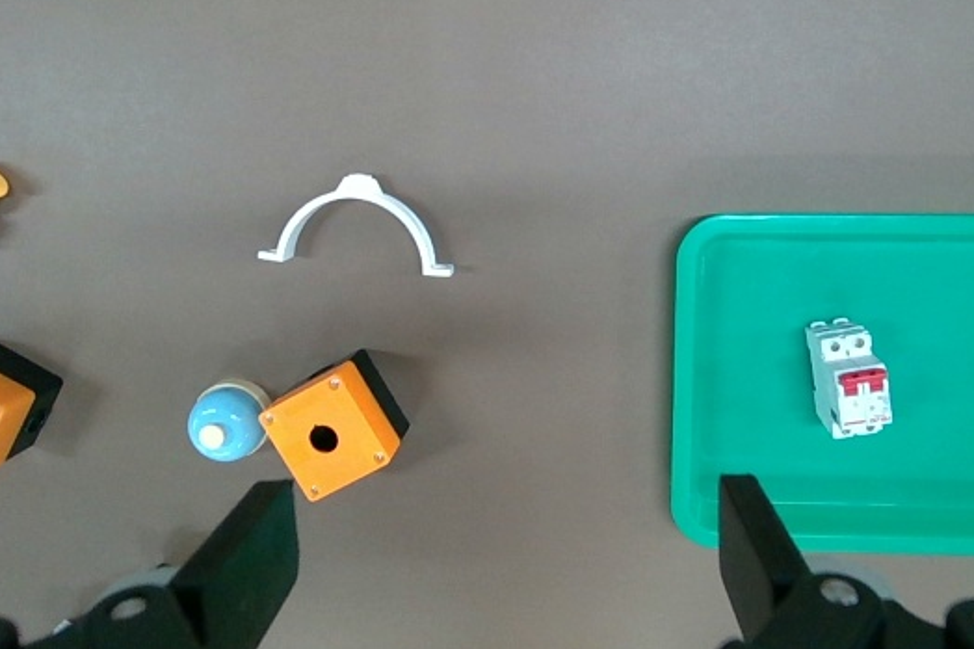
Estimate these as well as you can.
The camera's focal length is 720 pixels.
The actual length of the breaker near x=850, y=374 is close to 9 cm.
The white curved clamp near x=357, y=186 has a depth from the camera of 55 cm.
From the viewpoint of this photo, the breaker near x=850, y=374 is 49 cm away.
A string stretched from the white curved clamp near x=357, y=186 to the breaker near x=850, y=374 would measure 38 cm.
